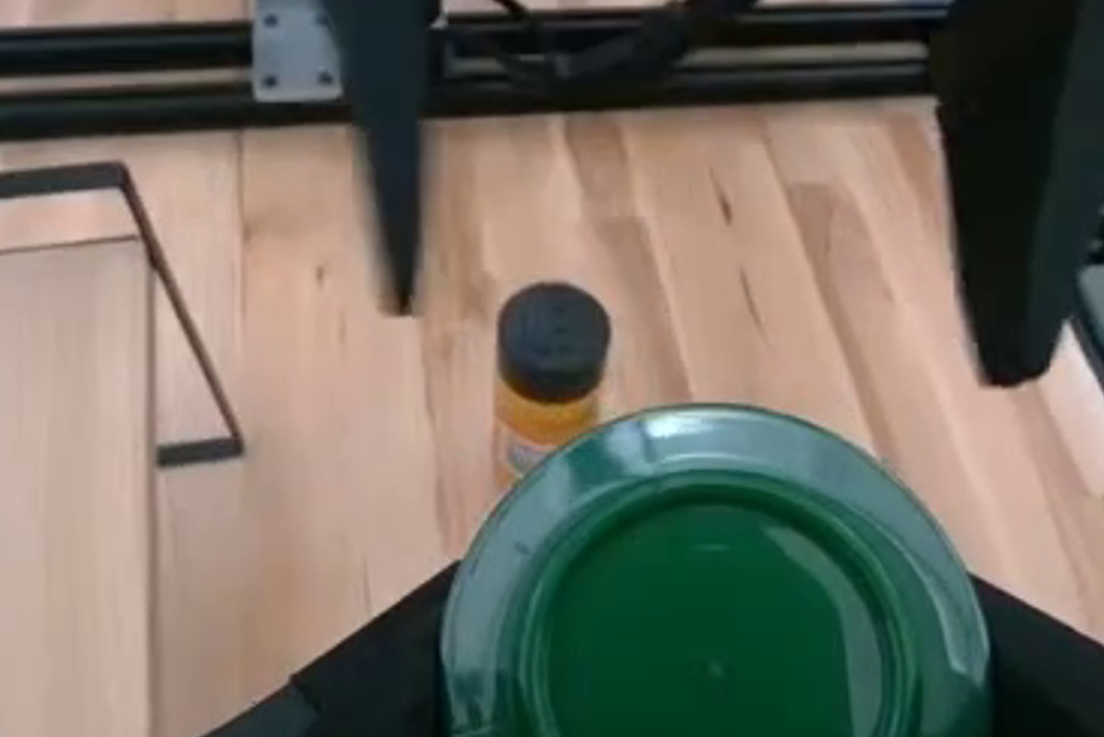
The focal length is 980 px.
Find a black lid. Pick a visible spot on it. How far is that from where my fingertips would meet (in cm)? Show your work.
Where the fingertips would meet: pixel (690, 608), depth ≈ 11.0 cm
Black lid: pixel (555, 332), depth ≈ 37.7 cm
Forward = object depth − fingertip depth = 37.7 − 11.0 = 26.7 cm
Right of the fingertips ≈ -2.8 cm
Down from the fingertips ≈ -6.0 cm
Distance = √(forward² + right² + down²) = √(26.7² + (-2.8)² + (-6.0)²) = 27.5 cm
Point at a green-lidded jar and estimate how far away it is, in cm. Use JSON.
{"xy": [717, 651], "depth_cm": 7.7}
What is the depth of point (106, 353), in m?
0.312
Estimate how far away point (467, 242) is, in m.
0.543
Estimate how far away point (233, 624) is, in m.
0.420
